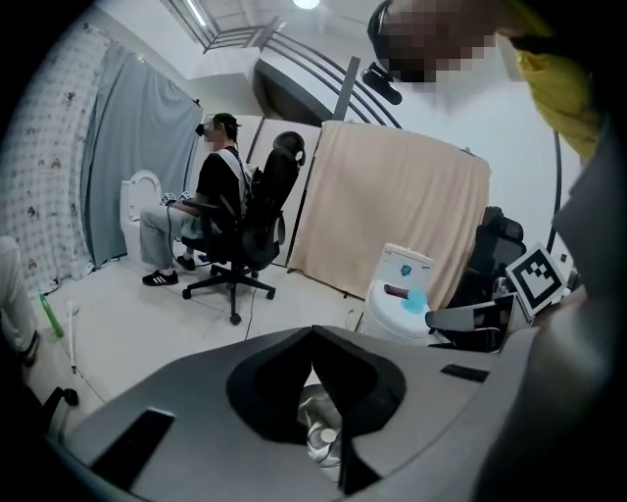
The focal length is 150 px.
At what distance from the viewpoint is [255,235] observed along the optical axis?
750 millimetres

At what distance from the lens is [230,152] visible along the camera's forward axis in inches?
25.92

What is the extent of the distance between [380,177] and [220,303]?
1657 mm

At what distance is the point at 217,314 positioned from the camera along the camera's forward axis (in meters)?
0.779

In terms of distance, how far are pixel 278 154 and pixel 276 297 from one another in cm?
98.7

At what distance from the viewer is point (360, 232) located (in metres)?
1.366

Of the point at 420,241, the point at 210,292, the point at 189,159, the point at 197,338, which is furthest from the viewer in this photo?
the point at 189,159

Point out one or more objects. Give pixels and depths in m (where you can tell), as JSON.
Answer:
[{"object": "bin", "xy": [312, 404]}, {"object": "seated person", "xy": [217, 176], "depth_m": 0.641}, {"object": "beige curtain", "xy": [393, 217], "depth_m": 1.239}, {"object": "cup", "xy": [323, 438]}]

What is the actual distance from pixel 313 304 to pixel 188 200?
111.9 cm

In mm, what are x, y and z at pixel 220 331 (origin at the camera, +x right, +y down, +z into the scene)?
(-509, 442, 675)

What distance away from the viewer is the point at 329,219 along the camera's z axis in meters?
1.451

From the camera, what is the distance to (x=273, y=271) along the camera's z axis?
153.7cm

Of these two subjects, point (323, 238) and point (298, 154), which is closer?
point (298, 154)

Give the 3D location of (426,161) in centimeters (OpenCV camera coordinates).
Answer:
(104.4, -83.5, 104.8)

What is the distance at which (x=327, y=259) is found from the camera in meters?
1.516

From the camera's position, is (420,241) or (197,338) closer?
(197,338)

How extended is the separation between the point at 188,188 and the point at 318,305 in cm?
206.9

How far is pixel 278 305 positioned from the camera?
41.47 inches
